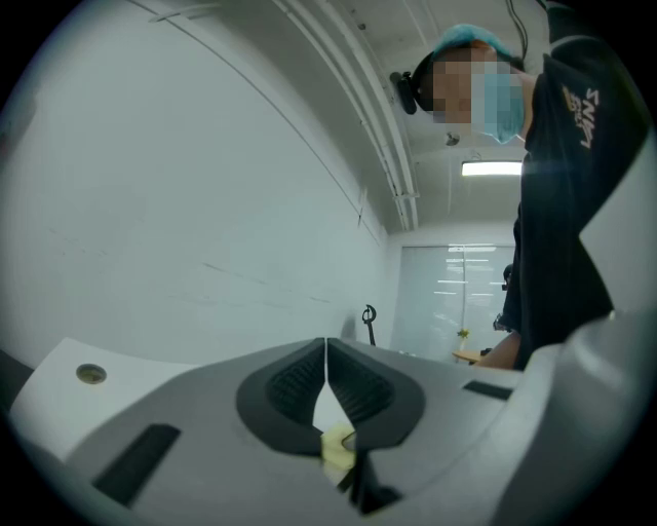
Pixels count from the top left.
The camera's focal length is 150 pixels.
Operator: What's farther from the viewpoint: the spot at pixel (260, 190) or the spot at pixel (304, 128)? Tell me briefly.
Robot: the spot at pixel (304, 128)
Operator: Depth estimate for the spot at pixel (458, 277), please. Use centimetres. Round it. Tell me briefly.
Robot: About 201 cm.
Operator: how far is the spot at pixel (296, 177) from the spot at pixel (232, 213) in real life
Use centimetres. Round it. Tell me briefly.
Robot: Approximately 53 cm.
Operator: For the spot at pixel (317, 286) and the spot at pixel (296, 177), which is farther from the camera? Answer in a sentence.
Robot: The spot at pixel (317, 286) is more distant.
Operator: Please compute the straight-line distance between the spot at pixel (293, 156) and the spot at pixel (317, 286). Use centimetres. Round it. Tell me briefly.
Robot: approx 96 cm
Operator: distance camera the spot at pixel (293, 156)
Use centimetres. Round it. Answer in a sentence.
Robot: It's 94 cm away.
